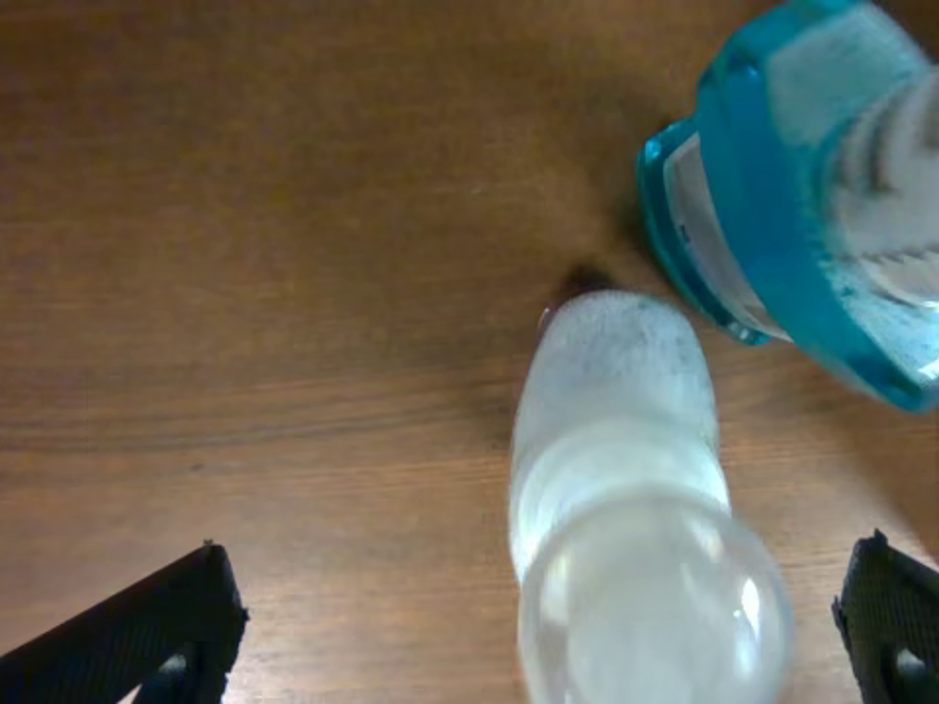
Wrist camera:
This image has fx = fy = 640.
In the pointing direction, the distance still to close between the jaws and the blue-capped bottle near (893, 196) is 0.006 m.
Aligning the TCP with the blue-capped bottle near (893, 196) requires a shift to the right.
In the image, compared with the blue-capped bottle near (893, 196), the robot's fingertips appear lower.
